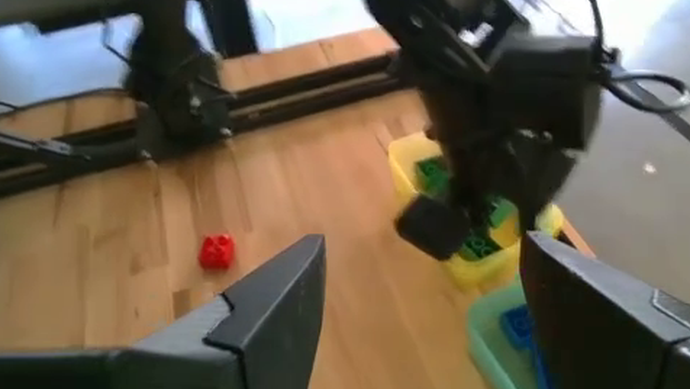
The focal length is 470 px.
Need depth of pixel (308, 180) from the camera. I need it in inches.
I'd say 24.8 inches.
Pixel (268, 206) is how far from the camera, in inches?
Estimated at 23.8 inches.
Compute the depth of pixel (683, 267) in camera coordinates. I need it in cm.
Roughly 140.8 centimeters.
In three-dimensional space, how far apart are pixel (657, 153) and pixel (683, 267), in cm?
They're about 51.8 centimeters apart.
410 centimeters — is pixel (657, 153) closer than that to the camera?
Yes.
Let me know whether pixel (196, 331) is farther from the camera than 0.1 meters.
No.
